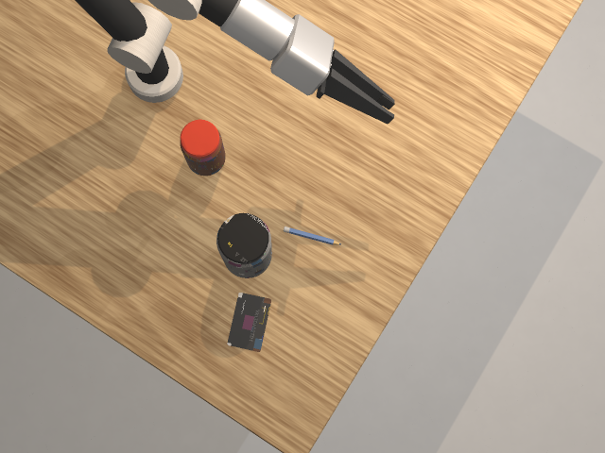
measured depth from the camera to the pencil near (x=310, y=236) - 114.8 cm.
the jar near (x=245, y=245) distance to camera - 100.5 cm.
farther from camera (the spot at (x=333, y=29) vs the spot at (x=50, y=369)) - The spot at (x=50, y=369).
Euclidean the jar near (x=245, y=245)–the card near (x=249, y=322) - 17.3 cm.
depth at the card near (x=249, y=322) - 112.5 cm.
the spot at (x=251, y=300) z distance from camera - 113.2 cm.
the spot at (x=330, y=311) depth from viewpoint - 113.3 cm.
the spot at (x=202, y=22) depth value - 122.8 cm.
